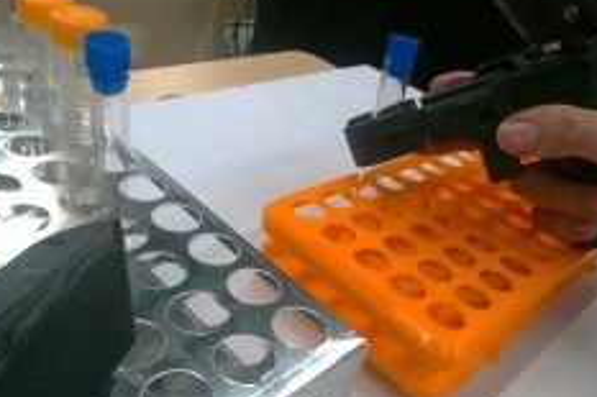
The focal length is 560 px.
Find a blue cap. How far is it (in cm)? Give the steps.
Location: (106, 42)
Edge pixels: (107, 29), (107, 93)
Span in the image = 93 - 29 = 64 px
Real span ≈ 2.3 cm
Depth = focal length * real span / span in the image = 560 * 2.3 / 64 = 20.1 cm
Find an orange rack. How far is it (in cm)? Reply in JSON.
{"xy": [408, 242], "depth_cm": 28.6}
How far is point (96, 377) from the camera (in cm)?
7.7
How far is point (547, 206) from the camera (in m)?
0.303
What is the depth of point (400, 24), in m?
1.356
